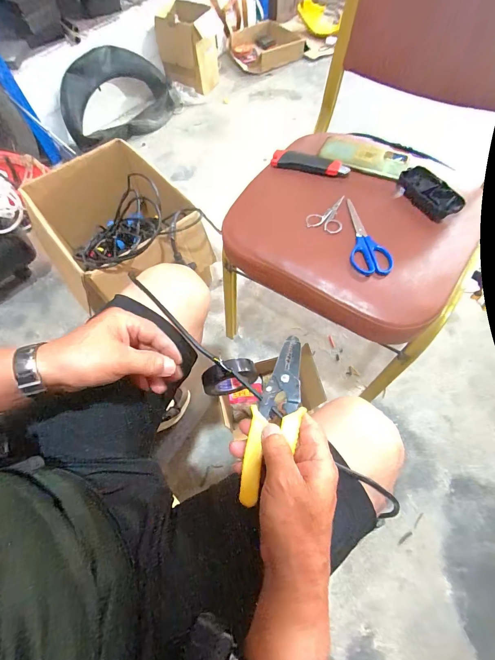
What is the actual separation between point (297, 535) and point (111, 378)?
0.21 meters

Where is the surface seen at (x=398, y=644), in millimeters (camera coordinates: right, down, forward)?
(294, 610, 604)

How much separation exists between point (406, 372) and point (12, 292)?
127.2cm

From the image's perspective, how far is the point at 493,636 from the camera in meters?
0.61

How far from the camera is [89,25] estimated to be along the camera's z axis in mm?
1229

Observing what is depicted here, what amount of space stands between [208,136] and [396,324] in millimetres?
1268

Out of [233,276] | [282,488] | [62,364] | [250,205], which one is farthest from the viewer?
[233,276]

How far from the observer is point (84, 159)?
86.6 centimetres

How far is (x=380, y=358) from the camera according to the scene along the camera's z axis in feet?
2.83

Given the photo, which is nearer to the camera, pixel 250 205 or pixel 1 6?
pixel 250 205

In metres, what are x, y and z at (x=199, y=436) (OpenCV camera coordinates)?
(-0.122, 0.273, 0.801)

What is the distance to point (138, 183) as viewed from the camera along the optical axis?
73.0 centimetres

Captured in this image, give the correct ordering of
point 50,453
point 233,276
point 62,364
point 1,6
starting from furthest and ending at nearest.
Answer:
point 1,6 > point 233,276 > point 50,453 > point 62,364

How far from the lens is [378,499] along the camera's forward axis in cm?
32.8

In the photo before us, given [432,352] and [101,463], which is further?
[432,352]

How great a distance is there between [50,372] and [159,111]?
1440 mm

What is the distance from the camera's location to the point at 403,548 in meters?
0.68

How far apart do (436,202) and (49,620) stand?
67.7 cm

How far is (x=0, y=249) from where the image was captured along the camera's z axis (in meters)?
0.85

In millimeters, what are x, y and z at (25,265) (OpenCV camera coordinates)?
(-645, -187, 904)

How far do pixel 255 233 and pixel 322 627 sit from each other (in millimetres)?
477

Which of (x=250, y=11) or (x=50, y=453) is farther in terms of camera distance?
(x=250, y=11)

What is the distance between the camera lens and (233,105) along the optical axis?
1.53m
